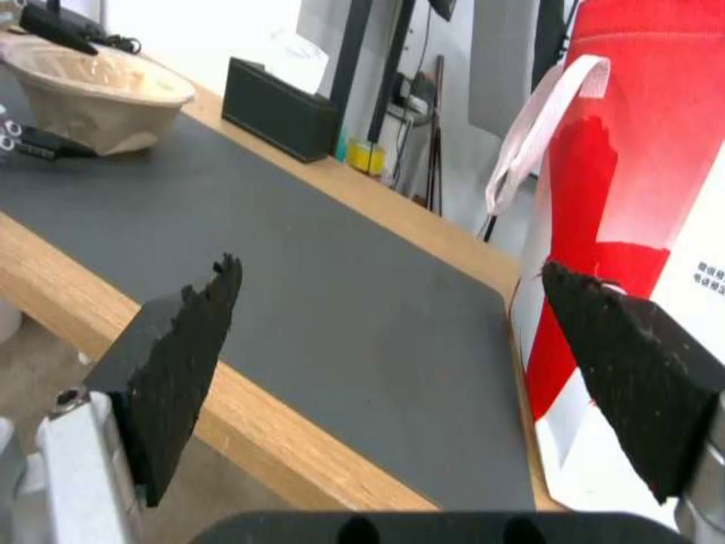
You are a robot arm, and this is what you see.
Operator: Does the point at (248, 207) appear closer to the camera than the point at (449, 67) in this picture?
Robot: yes
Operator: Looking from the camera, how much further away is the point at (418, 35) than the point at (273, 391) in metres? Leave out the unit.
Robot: 2.310
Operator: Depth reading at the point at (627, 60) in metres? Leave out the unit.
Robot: 0.256
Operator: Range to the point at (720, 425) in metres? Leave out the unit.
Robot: 0.071
